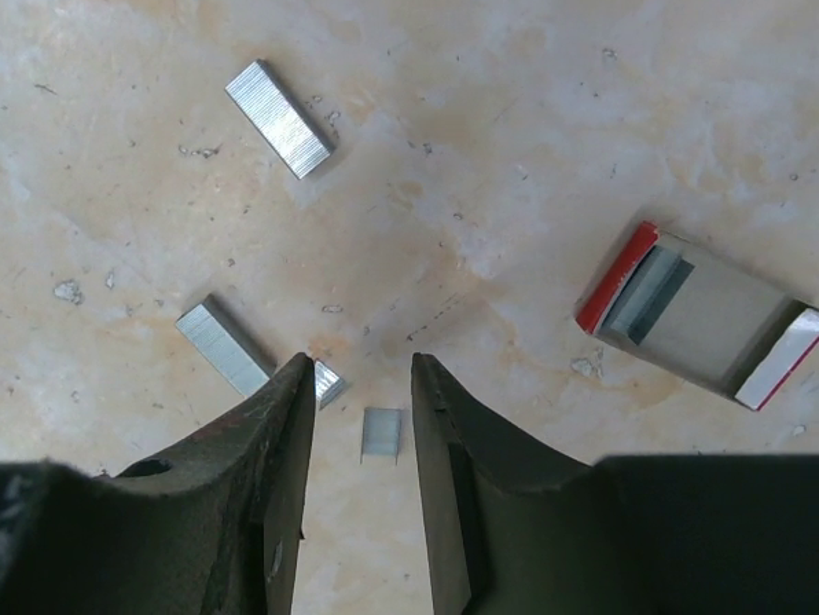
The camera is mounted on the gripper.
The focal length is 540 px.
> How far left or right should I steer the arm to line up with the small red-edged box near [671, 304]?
right by 9.8 centimetres
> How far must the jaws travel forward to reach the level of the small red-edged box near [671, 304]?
2.6 centimetres
